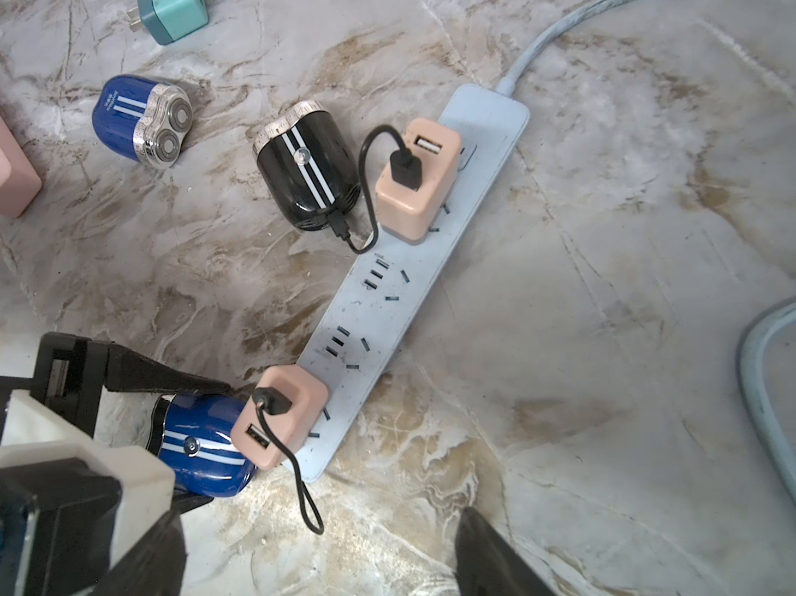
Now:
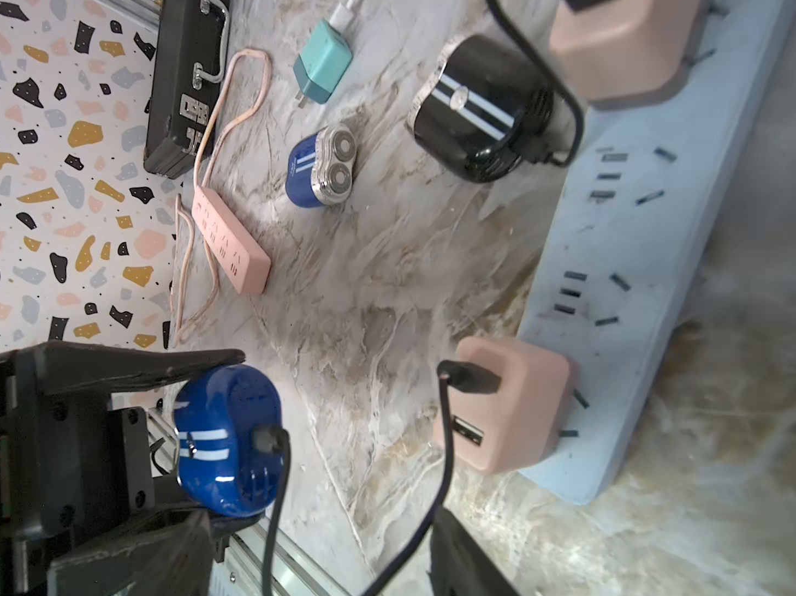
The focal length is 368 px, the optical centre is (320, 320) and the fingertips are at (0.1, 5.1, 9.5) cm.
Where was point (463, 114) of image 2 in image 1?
[301, 171]
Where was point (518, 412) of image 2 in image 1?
[296, 427]
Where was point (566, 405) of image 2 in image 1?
[318, 417]
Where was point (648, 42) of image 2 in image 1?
[418, 219]
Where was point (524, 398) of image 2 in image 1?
[302, 418]
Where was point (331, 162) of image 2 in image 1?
[163, 125]
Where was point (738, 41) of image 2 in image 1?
[448, 232]
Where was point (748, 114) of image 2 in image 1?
[441, 273]
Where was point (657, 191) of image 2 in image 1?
[395, 296]
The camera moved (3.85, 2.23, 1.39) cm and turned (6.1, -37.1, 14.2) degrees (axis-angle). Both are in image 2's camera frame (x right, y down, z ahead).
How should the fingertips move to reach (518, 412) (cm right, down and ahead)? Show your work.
Same point in image 1: (296, 427)
Lens distortion: small
Corrected for the turn = (296, 427) rotated by (-6.1, 37.1, -14.2) degrees = (610, 470)
Shift in x = 610 - 518 = 92 px
Pixels from centre = 610 - 320 = 290 px
Depth = (focal length * move right - pixels from centre * move ahead) / shift = (368 * 3.85 - 290 * 1.39) / 92 = (1416.8 - 403.1) / 92 = 1013.7 / 92 = 11.0 cm
Right of the camera: about 5.9 cm
Down from the camera: about 2.6 cm
Offset = (right, down, depth) - fingertips = (5.9, 2.6, 11.0) - (0.1, 5.1, 9.5) = (5.8, -2.5, 1.5) cm
Between the fingers? no
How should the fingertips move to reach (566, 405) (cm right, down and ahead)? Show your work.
Same point in image 1: (318, 417)
Lens distortion: small
Corrected for the turn = (318, 417) rotated by (-6.1, 37.1, -14.2) degrees = (641, 456)
Shift in x = 641 - 566 = 75 px
Pixels from centre = 641 - 320 = 321 px
Depth = (focal length * move right - pixels from centre * move ahead) / shift = (368 * 3.85 - 321 * 1.39) / 75 = (1416.8 - 446.19) / 75 = 970.61 / 75 = 12.9 cm
Right of the camera: about 8.6 cm
Down from the camera: about 2.8 cm
Offset = (right, down, depth) - fingertips = (8.6, 2.8, 12.9) - (0.1, 5.1, 9.5) = (8.5, -2.3, 3.4) cm
Between the fingers? no
